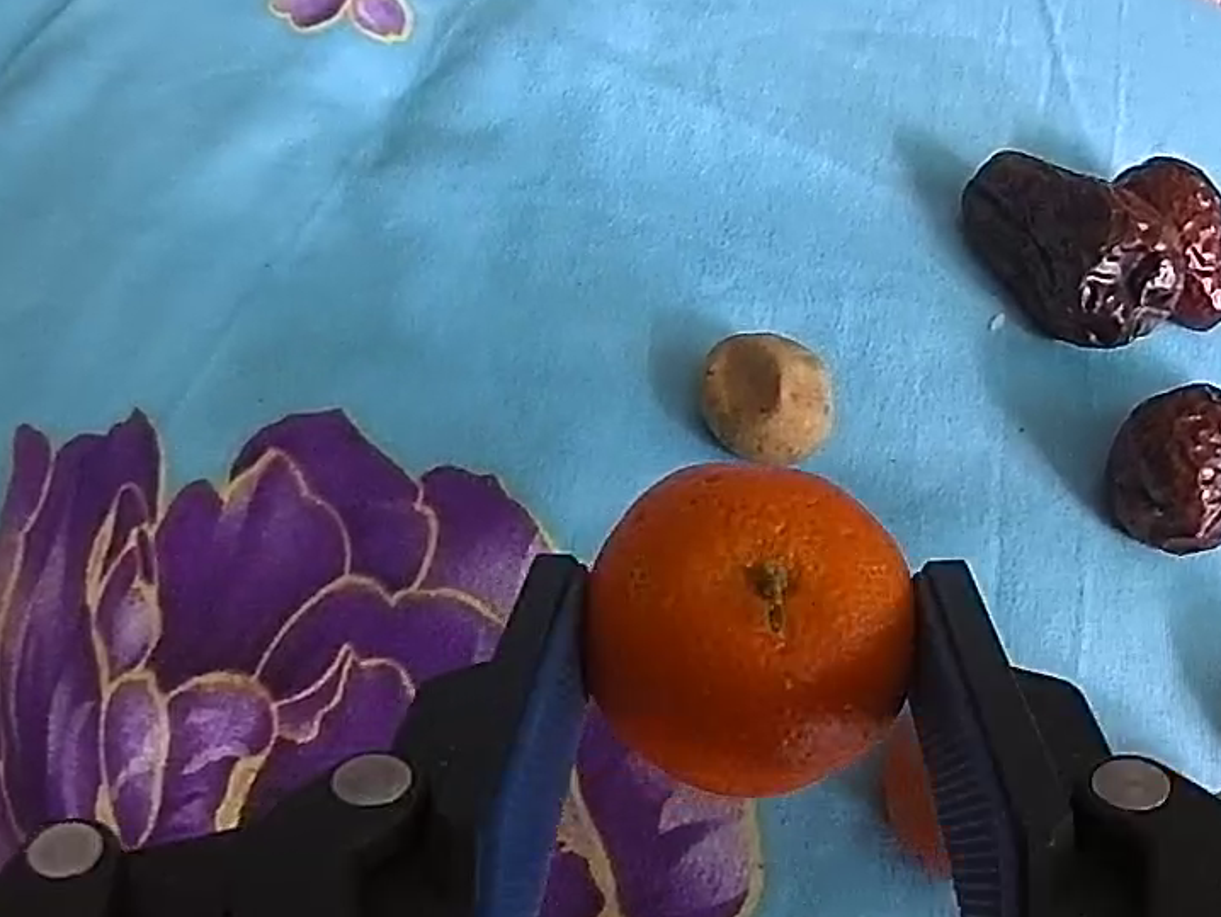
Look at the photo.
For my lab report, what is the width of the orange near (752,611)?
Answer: 0.035m
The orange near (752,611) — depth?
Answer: 0.103m
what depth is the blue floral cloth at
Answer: 0.171m
